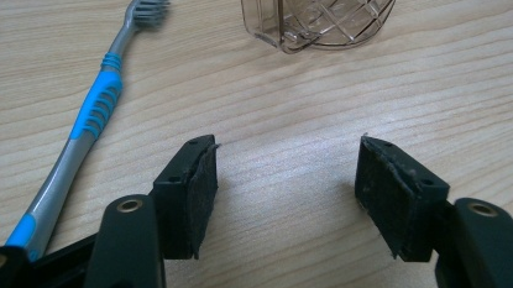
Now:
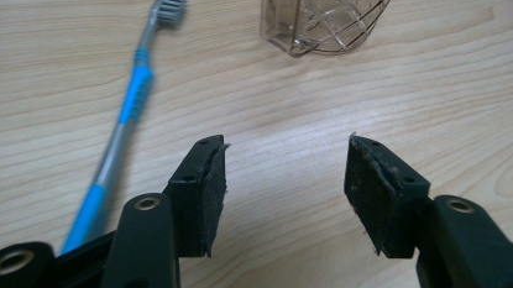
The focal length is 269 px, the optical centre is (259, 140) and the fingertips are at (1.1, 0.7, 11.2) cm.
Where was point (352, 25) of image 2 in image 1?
[360, 10]
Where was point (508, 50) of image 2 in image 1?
out of view
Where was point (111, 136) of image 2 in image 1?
[60, 156]
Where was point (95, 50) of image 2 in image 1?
[67, 58]
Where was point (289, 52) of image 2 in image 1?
[280, 47]
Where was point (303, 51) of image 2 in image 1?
[300, 45]
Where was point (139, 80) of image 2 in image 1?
[100, 88]
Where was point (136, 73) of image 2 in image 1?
[98, 80]
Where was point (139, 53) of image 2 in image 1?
[107, 59]
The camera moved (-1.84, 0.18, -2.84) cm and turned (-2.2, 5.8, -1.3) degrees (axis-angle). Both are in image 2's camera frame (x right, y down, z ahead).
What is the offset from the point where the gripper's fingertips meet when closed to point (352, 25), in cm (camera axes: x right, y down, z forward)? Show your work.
Match in image 1: (360, 10)
Lens distortion: small
Corrected for the turn = (360, 10) rotated by (2.2, -5.8, 1.3) degrees = (335, 4)
Shift in y = 4 - 25 = -21 px
Pixels from centre = 4 - 140 = -136 px
Depth = (focal length × move down - pixels from centre × move ahead) / shift = (269 × 0.18 - (-136) × (-2.84)) / (-21) = (48.42 - 386.24) / (-21) = -337.82 / (-21) = 16.1 cm
Right of the camera = (x - centre x) × depth / focal length = (352 - 259) × 16.1 / 269 = 5.6 cm
Down from the camera = (y - centre y) × depth / focal length = (25 - 140) × 16.1 / 269 = -6.9 cm
From the fingertips = (right, down, depth) - fingertips = (5.6, -6.9, 16.1) - (1.1, 0.7, 11.2) = (4.5, -7.6, 4.9) cm
If I closed now, would that point be between the fingertips? no
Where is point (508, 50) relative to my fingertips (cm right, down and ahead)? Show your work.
Match in image 1: out of view, so can't triangulate
Depth ≈ 20.0 cm
Right of the camera ≈ 18.7 cm
Down from the camera ≈ -6.8 cm
From the fingertips = (right, down, depth) - fingertips = (18.7, -6.8, 20.0) - (1.1, 0.7, 11.2) = (17.6, -7.5, 8.8) cm
If I closed now, would that point be between the fingertips? no
